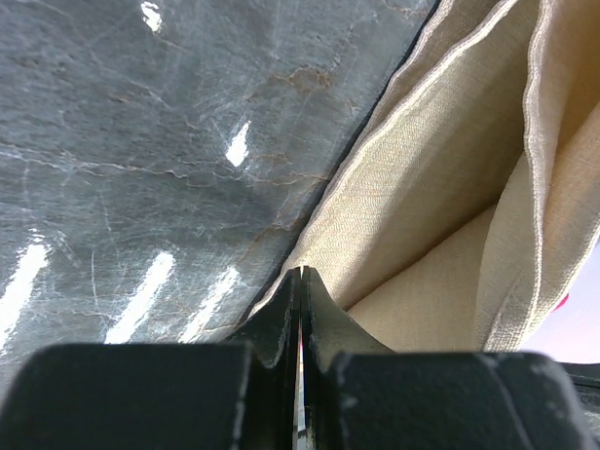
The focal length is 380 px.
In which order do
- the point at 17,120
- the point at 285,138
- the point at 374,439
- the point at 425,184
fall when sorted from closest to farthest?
the point at 374,439 < the point at 17,120 < the point at 285,138 < the point at 425,184

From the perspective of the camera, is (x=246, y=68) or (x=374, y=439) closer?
(x=374, y=439)

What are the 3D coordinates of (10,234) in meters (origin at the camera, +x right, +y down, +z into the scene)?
(-0.070, 0.002, 0.092)

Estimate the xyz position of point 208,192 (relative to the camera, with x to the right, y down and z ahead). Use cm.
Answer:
(-2.8, -1.0, 11.6)

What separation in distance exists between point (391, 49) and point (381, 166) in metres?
0.041

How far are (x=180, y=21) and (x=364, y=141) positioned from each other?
0.237 ft

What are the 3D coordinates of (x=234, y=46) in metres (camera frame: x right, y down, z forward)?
(-0.015, -0.042, 0.090)

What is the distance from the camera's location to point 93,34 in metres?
0.074

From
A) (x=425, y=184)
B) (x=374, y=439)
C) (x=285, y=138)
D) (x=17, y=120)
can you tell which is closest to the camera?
(x=374, y=439)

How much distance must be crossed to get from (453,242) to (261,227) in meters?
0.103

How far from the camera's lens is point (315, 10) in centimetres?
9.5

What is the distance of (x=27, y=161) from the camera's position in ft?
0.273

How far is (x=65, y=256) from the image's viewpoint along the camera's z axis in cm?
10.4

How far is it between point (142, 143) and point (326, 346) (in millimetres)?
65

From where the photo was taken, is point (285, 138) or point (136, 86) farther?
point (285, 138)

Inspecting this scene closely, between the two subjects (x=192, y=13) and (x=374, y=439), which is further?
(x=192, y=13)

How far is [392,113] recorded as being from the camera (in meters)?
0.128

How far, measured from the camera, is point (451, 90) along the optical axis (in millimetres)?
131

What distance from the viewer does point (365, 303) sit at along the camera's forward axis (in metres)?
0.200

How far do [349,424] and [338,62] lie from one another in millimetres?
101

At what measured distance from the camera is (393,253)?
184 mm

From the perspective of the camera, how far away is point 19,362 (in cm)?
12.2
